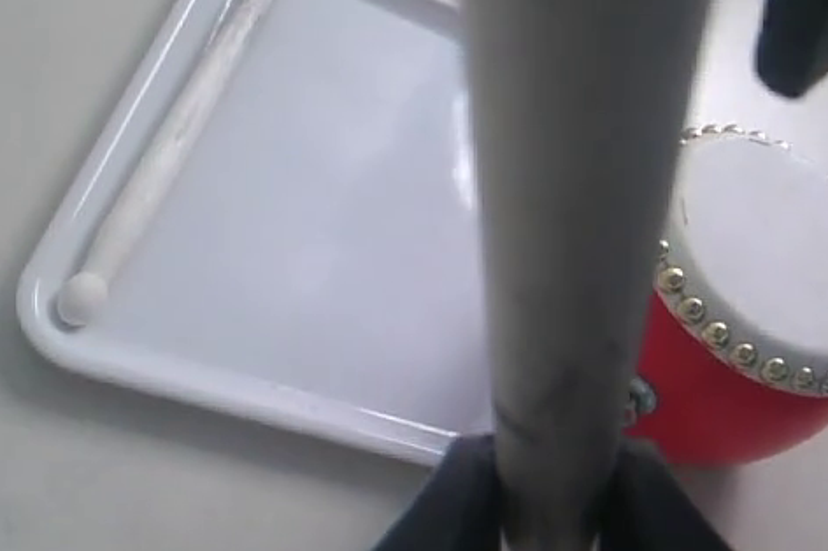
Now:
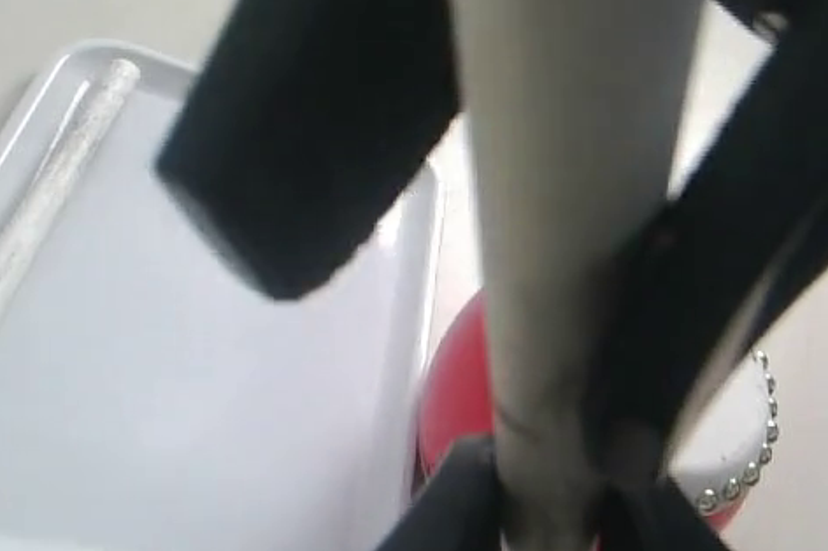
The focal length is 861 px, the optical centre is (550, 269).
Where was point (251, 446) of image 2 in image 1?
[395, 306]
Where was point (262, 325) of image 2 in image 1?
[404, 200]
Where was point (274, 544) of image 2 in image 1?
[416, 393]
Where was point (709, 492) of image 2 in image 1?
out of view
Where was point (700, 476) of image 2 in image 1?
[825, 358]
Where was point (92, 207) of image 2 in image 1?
[255, 78]
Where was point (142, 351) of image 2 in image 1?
[301, 212]
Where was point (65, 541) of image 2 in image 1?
[239, 368]
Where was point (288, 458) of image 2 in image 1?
[427, 320]
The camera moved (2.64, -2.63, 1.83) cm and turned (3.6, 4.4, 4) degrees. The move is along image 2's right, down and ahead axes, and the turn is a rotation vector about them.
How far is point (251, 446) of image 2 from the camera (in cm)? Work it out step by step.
Same point in image 1: (395, 306)
Lens distortion: small
Corrected for the turn = (395, 306) rotated by (-3.6, -4.4, -4) degrees = (330, 375)
Parallax in x = 330 - 251 = 79 px
Pixels from centre = 330 - 550 = -220 px
Depth = (focal length * move right - pixels from centre * move ahead) / parallax = (861 * 2.64 - (-220) * 1.83) / 79 = (2273.04 - (-402.6)) / 79 = 2675.64 / 79 = 33.9 cm
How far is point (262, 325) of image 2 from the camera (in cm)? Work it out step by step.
Same point in image 1: (404, 200)
Lens distortion: small
Corrected for the turn = (404, 200) rotated by (-3.6, -4.4, -4) degrees = (333, 266)
Parallax in x = 333 - 262 = 71 px
Pixels from centre = 333 - 550 = -217 px
Depth = (focal length * move right - pixels from centre * move ahead) / parallax = (861 * 2.64 - (-217) * 1.83) / 71 = (2273.04 - (-397.11)) / 71 = 2670.15 / 71 = 37.6 cm
